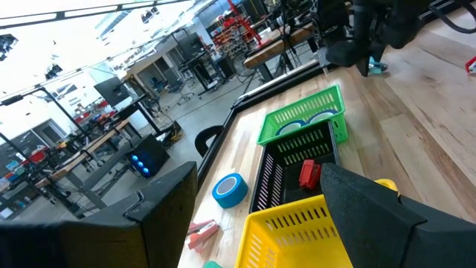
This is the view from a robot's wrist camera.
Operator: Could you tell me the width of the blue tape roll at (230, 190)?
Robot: ~58 millimeters
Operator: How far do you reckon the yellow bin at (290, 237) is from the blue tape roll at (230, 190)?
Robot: ~155 millimeters
